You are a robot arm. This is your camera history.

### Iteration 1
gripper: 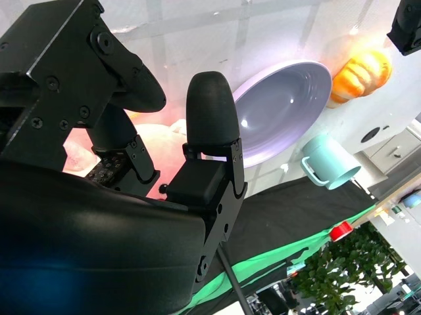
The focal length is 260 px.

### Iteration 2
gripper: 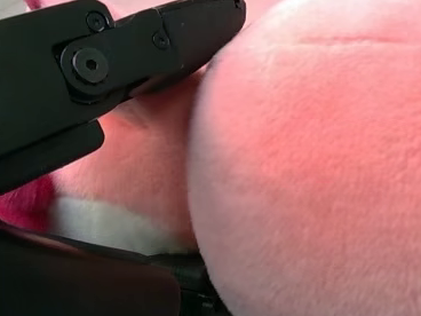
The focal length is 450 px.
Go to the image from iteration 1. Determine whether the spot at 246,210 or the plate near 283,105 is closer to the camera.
the plate near 283,105
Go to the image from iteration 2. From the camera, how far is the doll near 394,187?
about 3.0 inches
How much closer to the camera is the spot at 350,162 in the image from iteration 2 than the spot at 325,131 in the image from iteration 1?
17.8 inches
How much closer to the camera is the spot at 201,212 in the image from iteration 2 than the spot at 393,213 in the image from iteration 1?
74.3 inches
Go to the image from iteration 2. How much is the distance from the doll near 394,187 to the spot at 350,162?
about 0.3 inches
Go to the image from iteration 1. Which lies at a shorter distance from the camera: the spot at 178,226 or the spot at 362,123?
the spot at 178,226
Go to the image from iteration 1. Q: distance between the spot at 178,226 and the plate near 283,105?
about 13.8 inches
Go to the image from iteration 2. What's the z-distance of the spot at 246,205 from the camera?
about 3.4 inches
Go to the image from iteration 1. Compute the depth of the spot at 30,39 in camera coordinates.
about 2.8 inches
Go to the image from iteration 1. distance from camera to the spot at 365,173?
about 72.9 inches
